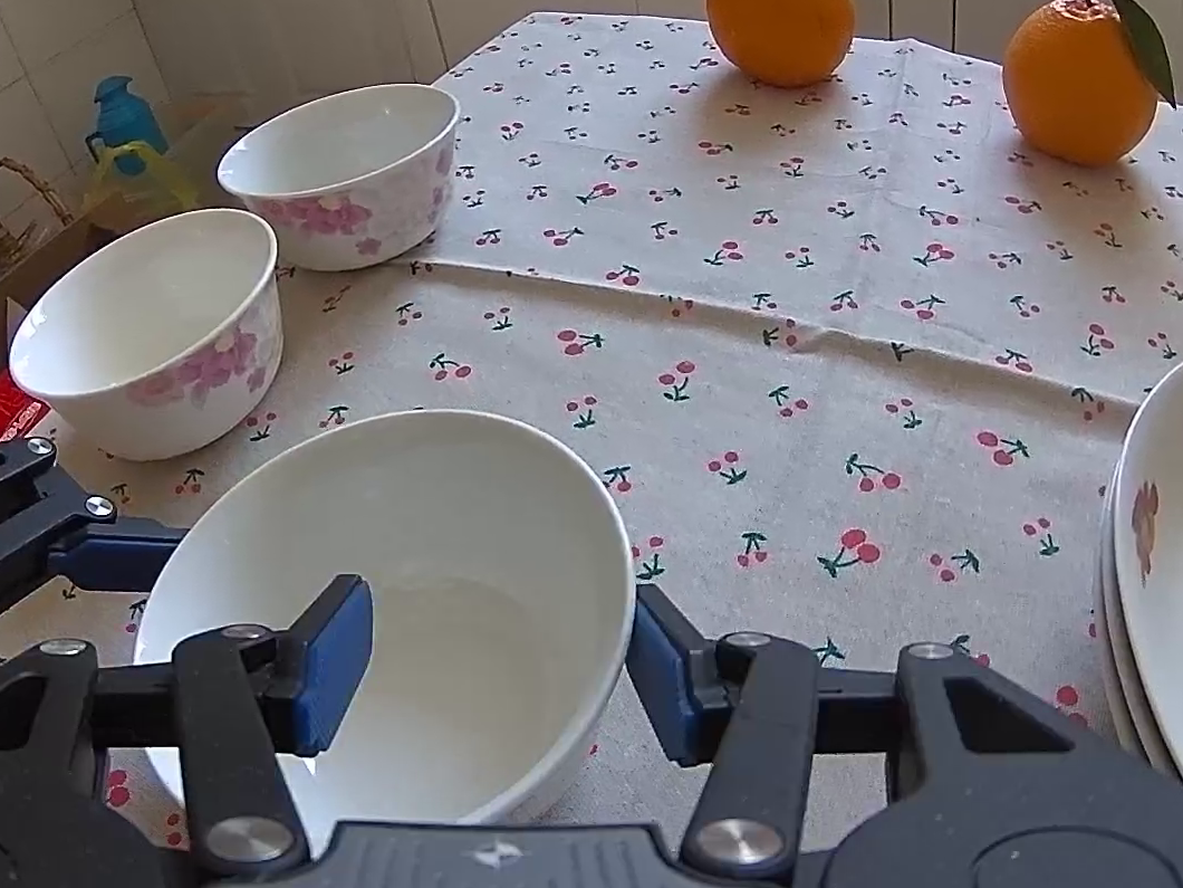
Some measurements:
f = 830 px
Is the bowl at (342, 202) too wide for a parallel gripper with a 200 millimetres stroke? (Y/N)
N
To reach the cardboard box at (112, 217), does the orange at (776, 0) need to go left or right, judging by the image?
left
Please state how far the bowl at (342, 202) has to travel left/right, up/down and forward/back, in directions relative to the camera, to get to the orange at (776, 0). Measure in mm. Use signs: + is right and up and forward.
[204, 130, 63]
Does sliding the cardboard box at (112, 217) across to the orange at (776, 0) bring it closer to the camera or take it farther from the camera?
closer
